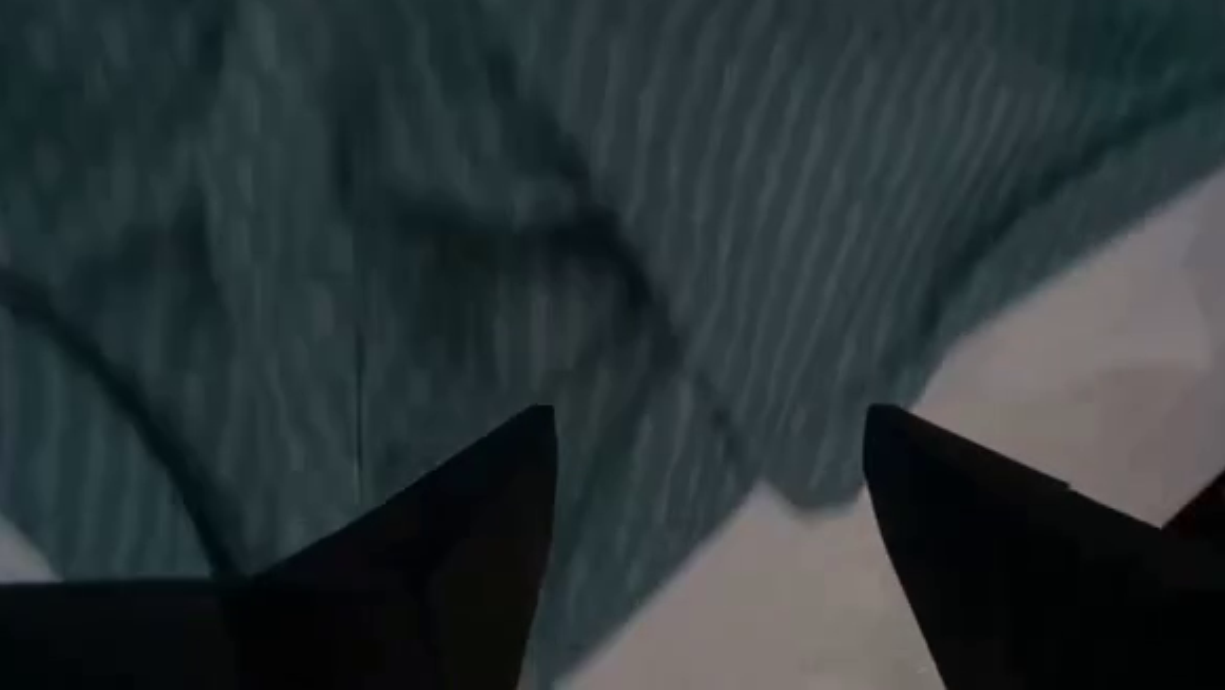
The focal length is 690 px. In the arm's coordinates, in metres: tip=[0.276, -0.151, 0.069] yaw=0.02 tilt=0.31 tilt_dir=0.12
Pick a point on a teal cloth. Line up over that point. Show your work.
Teal cloth: at (429, 180)
Where the gripper would land: (623, 316)
Error right in the picture ≈ -0.041 m
Error up in the picture ≈ 0.035 m
Picture right, in the arm's axes = (cos(yaw), sin(yaw)) = (cos(0.02), sin(0.02)) = (1.000, 0.020)
Picture up, in the arm's axes = (-sin(yaw), cos(yaw)) = (-0.020, 1.000)
Move = error right × picture right + error up × picture up = -0.041 × (1.000, 0.020) + 0.035 × (-0.020, 1.000) = (-0.042, 0.034) m
New position = tip + move = (0.276, -0.151) + (-0.042, 0.034) = (0.234, -0.117) m
Length of the move = √((-0.042)² + 0.034²) = 0.054 m
Already lined up (within 0.02 m)? 0.054 ≥ 0.02, so no
